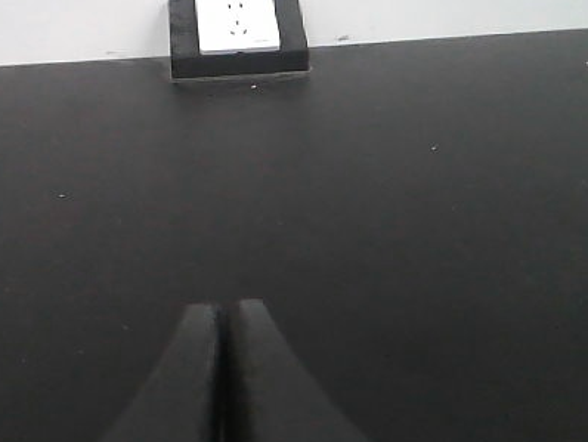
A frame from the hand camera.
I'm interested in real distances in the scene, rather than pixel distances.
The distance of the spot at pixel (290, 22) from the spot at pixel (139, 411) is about 0.726 meters.
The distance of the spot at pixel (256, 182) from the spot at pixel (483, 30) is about 0.450 meters.
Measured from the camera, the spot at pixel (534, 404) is 0.350 meters away.
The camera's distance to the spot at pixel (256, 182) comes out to 0.543 meters.
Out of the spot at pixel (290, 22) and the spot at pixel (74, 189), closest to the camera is the spot at pixel (74, 189).
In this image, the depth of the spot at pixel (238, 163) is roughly 0.572 meters.
